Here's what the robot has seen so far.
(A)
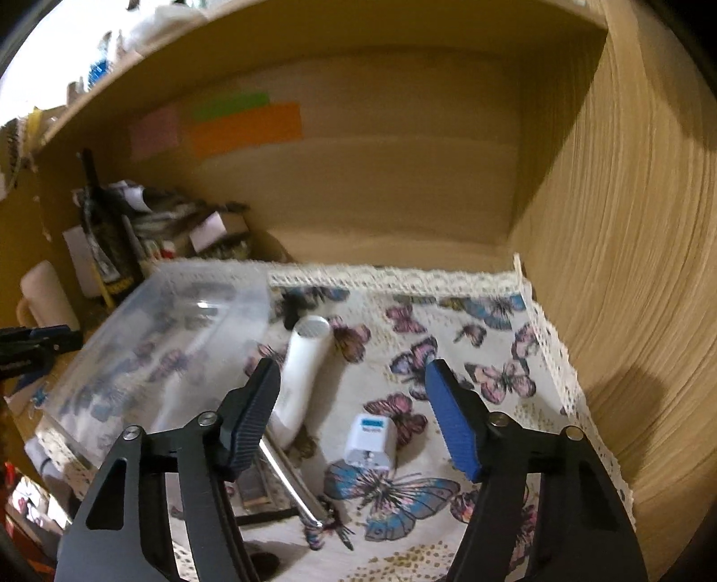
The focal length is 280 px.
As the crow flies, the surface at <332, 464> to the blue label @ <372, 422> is 2.0 inches.
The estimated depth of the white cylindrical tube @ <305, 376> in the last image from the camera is 9.0 inches.
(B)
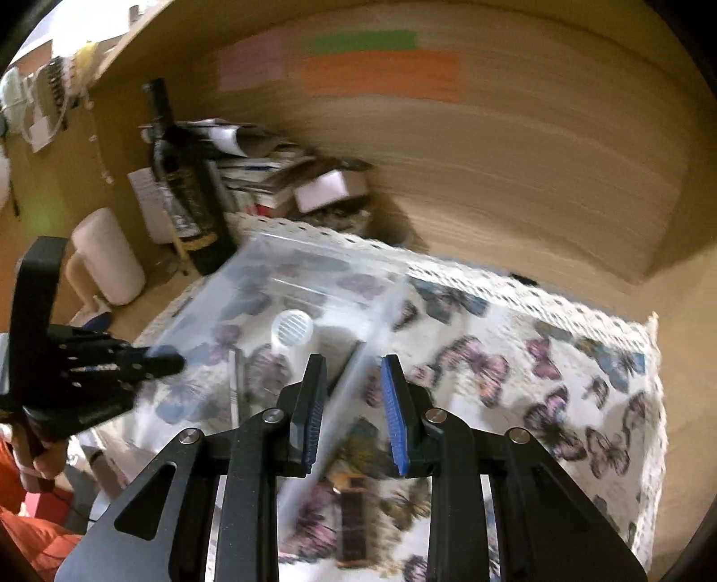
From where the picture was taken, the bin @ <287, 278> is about 12.9 inches away.
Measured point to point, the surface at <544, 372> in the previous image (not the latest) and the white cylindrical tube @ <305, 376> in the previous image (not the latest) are 9.4 inches apart.
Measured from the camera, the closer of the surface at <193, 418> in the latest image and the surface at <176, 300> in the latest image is the surface at <193, 418> in the latest image.
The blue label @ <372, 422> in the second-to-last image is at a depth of 7.0 inches.
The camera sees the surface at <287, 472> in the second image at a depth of 2.5 inches.
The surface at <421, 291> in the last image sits 11.9 inches from the camera.
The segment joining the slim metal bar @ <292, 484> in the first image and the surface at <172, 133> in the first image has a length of 21.5 inches.
